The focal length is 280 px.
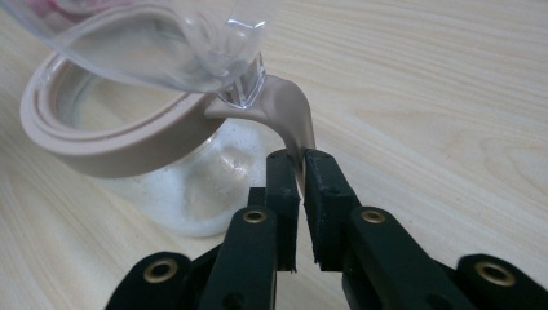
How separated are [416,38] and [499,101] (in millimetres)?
77

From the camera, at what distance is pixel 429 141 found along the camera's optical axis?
6.60 inches

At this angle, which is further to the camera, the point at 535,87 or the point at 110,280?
the point at 535,87

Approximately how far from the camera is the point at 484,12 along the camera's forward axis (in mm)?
220

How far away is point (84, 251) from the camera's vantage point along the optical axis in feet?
0.540

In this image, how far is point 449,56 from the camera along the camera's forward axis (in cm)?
20.1

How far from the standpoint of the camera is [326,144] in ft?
0.582

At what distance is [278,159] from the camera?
0.325 ft

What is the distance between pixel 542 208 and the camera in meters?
0.139

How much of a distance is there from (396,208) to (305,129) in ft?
0.262

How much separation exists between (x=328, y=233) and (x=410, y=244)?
0.021 metres

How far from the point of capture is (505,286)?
0.174ft

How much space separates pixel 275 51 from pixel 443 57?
12.6 centimetres

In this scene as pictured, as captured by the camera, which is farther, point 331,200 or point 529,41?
point 529,41

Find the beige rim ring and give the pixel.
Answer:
(97, 146)

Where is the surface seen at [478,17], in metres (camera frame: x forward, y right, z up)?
(0.218, 0.161, 0.109)

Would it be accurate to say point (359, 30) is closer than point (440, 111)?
No

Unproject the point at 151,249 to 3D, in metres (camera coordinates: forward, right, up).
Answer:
(0.158, -0.069, -0.053)
